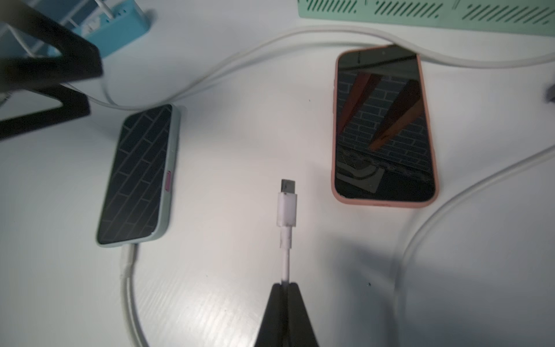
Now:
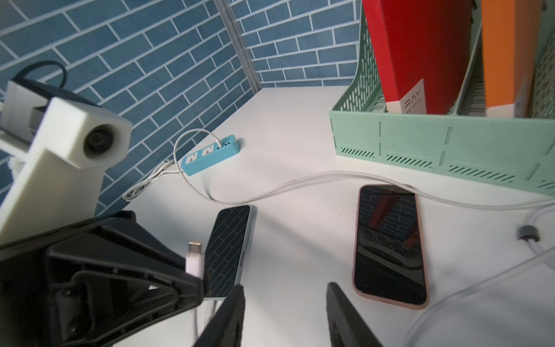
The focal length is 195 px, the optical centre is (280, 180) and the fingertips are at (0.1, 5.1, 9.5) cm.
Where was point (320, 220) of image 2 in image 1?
[281, 112]
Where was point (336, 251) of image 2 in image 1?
[307, 153]
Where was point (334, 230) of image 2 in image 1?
[302, 125]
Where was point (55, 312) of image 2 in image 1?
out of view
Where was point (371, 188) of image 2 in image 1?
[354, 56]
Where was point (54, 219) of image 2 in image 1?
out of view
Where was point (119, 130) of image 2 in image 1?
out of view
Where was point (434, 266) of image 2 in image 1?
[442, 150]
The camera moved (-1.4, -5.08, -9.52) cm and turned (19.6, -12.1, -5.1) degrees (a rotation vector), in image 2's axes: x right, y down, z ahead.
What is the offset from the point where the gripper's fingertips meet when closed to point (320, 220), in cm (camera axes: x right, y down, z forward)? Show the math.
Match in image 1: (281, 112)
Lens distortion: small, but non-square pixels can throw off triangulation
Depth ≈ 30.2 cm
Right of the camera ≈ 6.2 cm
Down from the camera ≈ 5.8 cm
From the fingertips = (right, down, depth) − fingertips = (6.2, 5.8, 30.2) − (0.1, 5.1, 9.5) = (6.1, 0.7, 20.7) cm
Would the fingertips close on that exact spot? no
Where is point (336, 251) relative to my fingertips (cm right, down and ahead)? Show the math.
Match in image 1: (307, 153)
Lens distortion: small, but non-square pixels can throw off triangulation
Depth ≈ 26.3 cm
Right of the camera ≈ 7.6 cm
Down from the camera ≈ 9.0 cm
From the fingertips = (right, down, depth) − fingertips = (7.6, 9.0, 26.3) − (0.1, 5.1, 9.5) = (7.5, 3.9, 16.8) cm
Would the fingertips close on that exact spot? no
